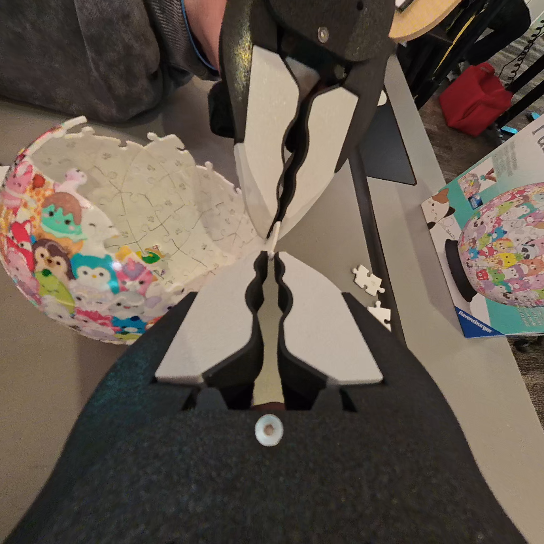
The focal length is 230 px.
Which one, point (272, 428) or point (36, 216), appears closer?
point (272, 428)

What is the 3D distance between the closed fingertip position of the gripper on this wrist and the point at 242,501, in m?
0.115

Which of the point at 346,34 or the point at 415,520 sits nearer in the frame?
the point at 415,520

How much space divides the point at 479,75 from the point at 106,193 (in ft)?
9.428

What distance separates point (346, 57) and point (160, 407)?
0.551 feet

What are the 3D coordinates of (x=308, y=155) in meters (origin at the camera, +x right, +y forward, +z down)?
(0.021, 0.131, -0.067)

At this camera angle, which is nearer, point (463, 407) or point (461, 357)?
point (463, 407)

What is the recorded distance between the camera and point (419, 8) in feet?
0.726

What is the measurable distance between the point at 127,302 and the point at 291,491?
81 millimetres

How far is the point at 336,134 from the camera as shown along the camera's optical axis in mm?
132

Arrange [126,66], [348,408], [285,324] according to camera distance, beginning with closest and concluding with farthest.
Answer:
[348,408]
[285,324]
[126,66]

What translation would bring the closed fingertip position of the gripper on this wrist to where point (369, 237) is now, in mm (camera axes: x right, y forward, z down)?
(124, 145, -33)

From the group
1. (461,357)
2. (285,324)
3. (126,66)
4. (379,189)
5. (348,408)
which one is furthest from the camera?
(379,189)

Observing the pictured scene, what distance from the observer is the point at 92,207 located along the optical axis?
7.7cm

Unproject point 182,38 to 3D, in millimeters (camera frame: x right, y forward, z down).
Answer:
(-72, 183, -187)

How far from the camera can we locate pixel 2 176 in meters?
0.195

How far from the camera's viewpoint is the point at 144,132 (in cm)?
25.1

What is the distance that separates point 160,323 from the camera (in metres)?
0.079

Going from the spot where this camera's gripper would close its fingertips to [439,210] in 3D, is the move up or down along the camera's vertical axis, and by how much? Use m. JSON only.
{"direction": "up", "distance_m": 0.073}

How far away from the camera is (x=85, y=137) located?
0.401 feet

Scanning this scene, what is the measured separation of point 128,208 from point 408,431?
7.99 inches

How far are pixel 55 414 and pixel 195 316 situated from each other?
0.159 meters

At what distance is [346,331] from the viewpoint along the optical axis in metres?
0.077

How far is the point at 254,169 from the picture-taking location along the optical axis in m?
0.124

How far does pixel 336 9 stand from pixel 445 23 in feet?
4.449

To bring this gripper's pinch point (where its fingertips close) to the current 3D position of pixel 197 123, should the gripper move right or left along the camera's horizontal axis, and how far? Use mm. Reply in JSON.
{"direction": "left", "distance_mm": 91}

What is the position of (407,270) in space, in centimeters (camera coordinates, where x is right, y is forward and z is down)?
(17.0, 28.5, -0.2)
